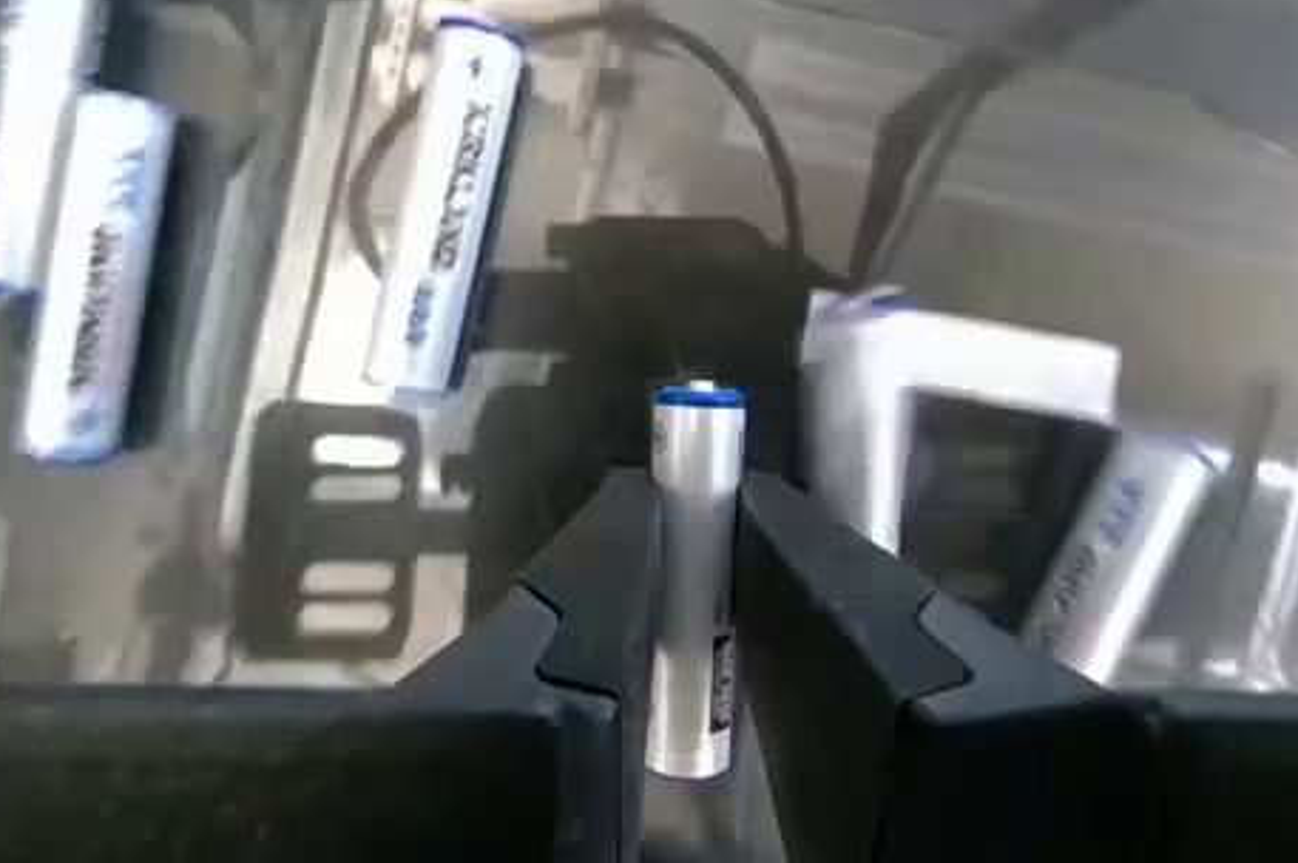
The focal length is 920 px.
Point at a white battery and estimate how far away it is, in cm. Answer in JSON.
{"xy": [691, 586], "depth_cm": 9.1}
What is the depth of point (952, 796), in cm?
5.1
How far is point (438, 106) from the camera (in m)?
0.095
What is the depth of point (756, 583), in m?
0.089
